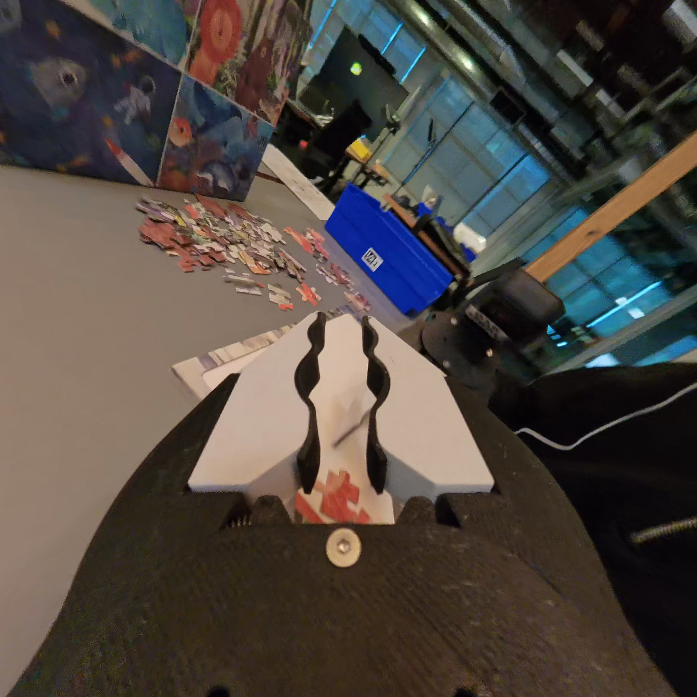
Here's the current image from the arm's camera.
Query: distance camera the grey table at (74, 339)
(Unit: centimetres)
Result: About 17.0 centimetres.
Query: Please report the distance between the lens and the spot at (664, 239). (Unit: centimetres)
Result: About 381.3 centimetres.
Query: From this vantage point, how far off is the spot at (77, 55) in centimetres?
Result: About 20.6 centimetres.
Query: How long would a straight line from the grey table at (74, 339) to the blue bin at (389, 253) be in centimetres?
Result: About 52.8 centimetres.
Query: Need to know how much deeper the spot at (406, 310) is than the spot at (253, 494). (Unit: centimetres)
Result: About 55.7 centimetres.
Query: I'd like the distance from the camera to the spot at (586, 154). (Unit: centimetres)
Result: About 412.4 centimetres.
